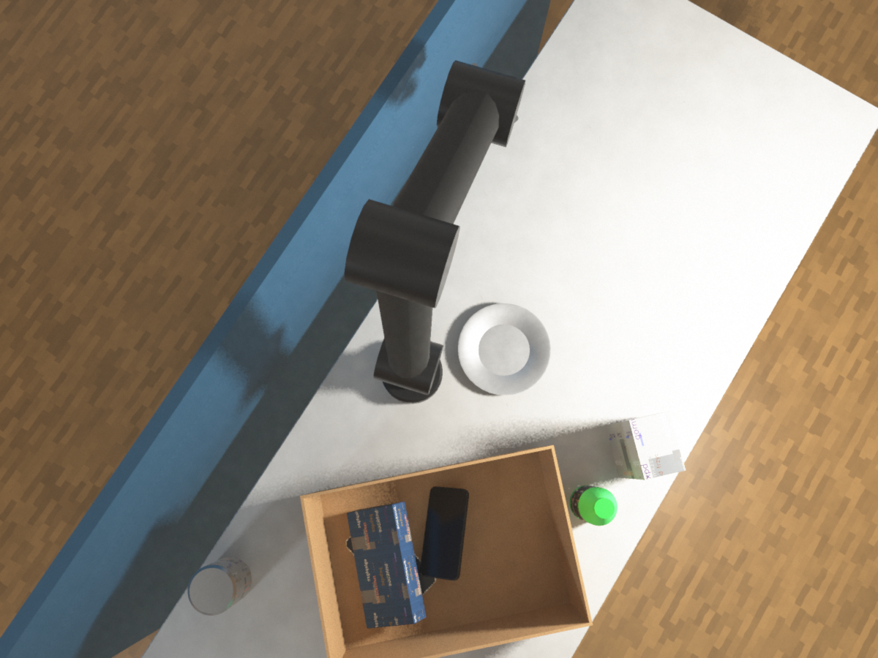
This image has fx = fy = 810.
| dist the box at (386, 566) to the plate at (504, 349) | 41 cm. |
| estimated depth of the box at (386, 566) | 128 cm. |
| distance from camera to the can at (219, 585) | 123 cm. |
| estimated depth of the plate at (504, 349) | 139 cm. |
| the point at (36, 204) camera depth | 212 cm. |
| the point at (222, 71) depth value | 218 cm. |
